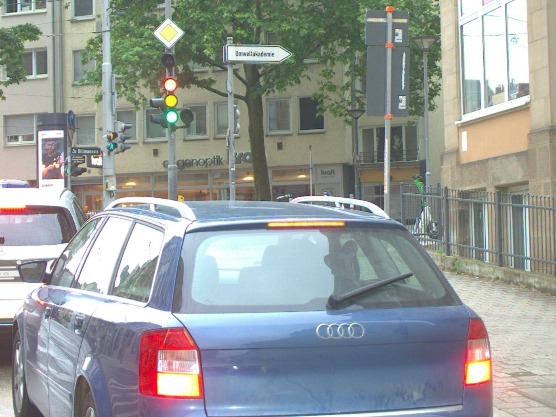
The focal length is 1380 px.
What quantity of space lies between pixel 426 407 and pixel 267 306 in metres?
0.74

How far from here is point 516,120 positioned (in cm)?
1946

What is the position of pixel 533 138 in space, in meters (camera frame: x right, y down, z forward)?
(3.46, -0.95, 18.84)

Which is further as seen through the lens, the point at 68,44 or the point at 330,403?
the point at 68,44

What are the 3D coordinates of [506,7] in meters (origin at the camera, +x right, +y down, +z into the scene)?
(3.28, -2.87, 19.92)

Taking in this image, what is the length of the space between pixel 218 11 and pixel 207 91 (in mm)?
15827

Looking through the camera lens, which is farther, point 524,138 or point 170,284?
point 524,138

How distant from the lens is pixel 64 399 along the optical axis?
671 centimetres

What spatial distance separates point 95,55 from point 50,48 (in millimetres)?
12551

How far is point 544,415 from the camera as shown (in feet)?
28.9

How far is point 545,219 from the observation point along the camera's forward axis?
60.5 feet

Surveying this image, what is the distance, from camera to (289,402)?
5372 mm

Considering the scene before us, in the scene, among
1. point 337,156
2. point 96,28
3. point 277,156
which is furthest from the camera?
point 96,28

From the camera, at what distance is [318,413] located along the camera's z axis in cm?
541

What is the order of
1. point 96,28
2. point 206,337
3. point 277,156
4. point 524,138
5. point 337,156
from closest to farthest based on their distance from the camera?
point 206,337 < point 524,138 < point 277,156 < point 337,156 < point 96,28

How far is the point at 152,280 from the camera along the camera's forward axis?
6107 millimetres

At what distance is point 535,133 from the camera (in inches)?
740

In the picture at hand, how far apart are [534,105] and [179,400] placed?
14.0 m

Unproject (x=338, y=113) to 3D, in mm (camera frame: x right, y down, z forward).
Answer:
(2482, -3905, 57308)

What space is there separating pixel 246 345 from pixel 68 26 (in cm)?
5896

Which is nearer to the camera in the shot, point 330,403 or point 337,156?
point 330,403

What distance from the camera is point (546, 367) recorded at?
10896 millimetres

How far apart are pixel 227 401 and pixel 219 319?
1.05ft
